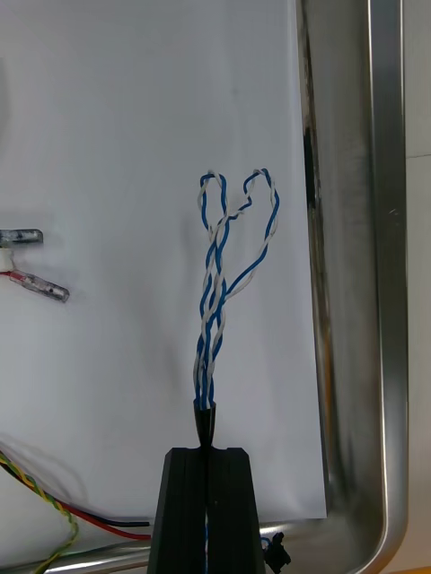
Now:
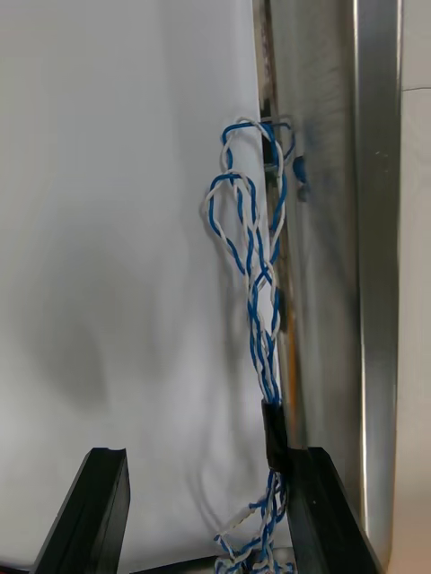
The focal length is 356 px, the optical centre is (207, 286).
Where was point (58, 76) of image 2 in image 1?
[166, 155]
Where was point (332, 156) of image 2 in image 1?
[358, 211]
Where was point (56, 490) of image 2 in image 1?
[139, 457]
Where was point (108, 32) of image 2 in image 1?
[201, 126]
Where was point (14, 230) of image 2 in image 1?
[128, 258]
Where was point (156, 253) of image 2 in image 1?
[226, 276]
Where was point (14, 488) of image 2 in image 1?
[109, 453]
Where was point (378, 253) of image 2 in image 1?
[391, 280]
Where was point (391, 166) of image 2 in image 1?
[400, 220]
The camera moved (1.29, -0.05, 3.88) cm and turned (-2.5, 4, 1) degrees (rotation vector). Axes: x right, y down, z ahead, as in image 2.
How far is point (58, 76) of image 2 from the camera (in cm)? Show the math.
Match in image 1: (166, 155)
Lens distortion: small
Without the rotation = (166, 155) rotated by (2.5, -4, -1) degrees = (137, 136)
Shift in x = 137 - 58 = 79 px
Pixels from centre = 137 - 207 = -70 px
Depth = (focal length * move right - pixels from centre * move ahead) / shift = (356 * 1.29 - (-70) * 3.88) / 79 = (459.24 - (-271.6)) / 79 = 730.84 / 79 = 9.3 cm
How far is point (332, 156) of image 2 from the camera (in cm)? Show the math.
Match in image 1: (358, 211)
Lens distortion: small
Without the rotation = (358, 211) rotated by (2.5, -4, -1) degrees = (329, 194)
Shift in y = 194 - 156 = 38 px
Pixels from centre = 194 - 286 = -92 px
Depth = (focal length * move down - pixels from centre * move ahead) / shift = (356 * (-0.05) - (-92) * 3.88) / 38 = (-17.8 - (-356.96)) / 38 = 339.16 / 38 = 8.9 cm
